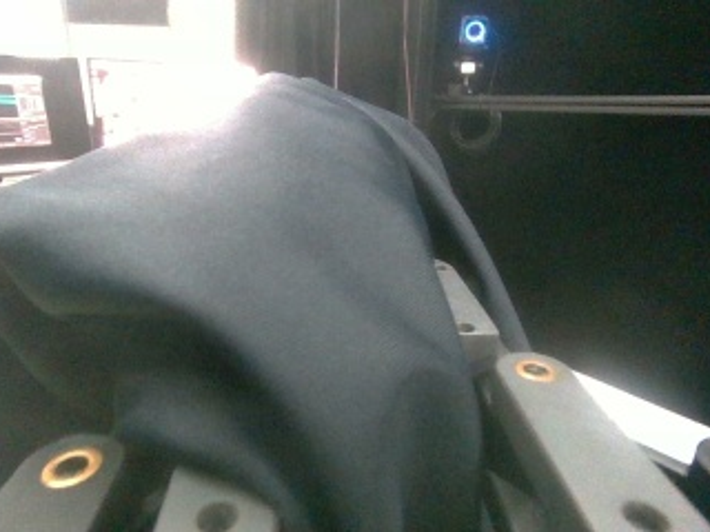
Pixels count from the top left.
**What's the distance between the point at column 56, row 129 and the point at column 518, row 227?
A. 3.16 m
B. 1.48 m**
B

**Give me the range from the camera to the point at column 518, row 227.
A. 0.92 m
B. 2.56 m
C. 1.54 m**
C

**Need to know how much deeper the point at column 7, row 72 is than the point at column 211, row 415.
A. 0.48 m
B. 0.30 m
C. 1.26 m
D. 0.78 m**
C

**Which is the more faraway one, the point at column 49, row 103 or the point at column 100, row 380?
A. the point at column 49, row 103
B. the point at column 100, row 380**
A

**camera to the point at column 56, row 129 distance pls
A. 1.45 m
B. 0.68 m
C. 0.99 m
D. 2.12 m**
A

**The point at column 589, row 45 — depth?
A. 0.81 m
B. 1.28 m
C. 0.33 m
D. 0.52 m**
B

